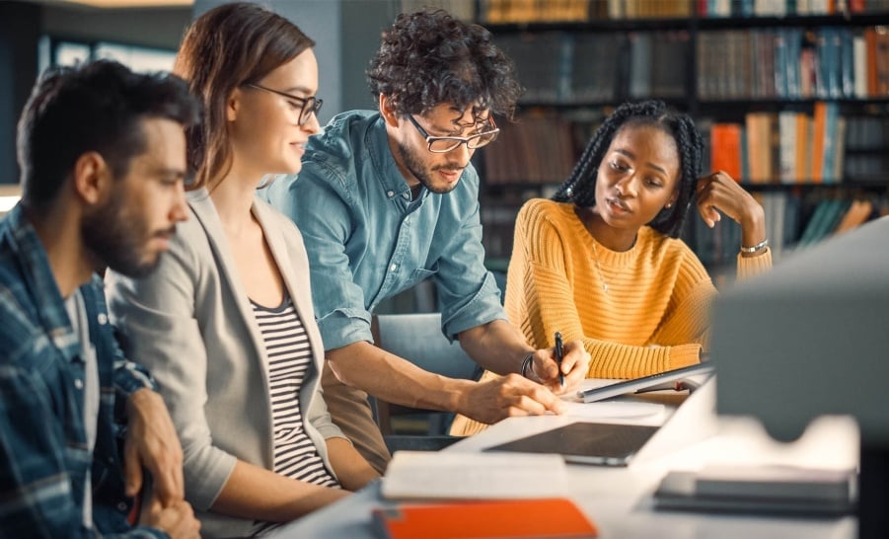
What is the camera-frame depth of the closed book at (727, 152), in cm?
435.5
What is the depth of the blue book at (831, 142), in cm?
431.2
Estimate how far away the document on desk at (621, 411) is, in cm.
182.1
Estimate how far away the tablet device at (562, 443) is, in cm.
151.6
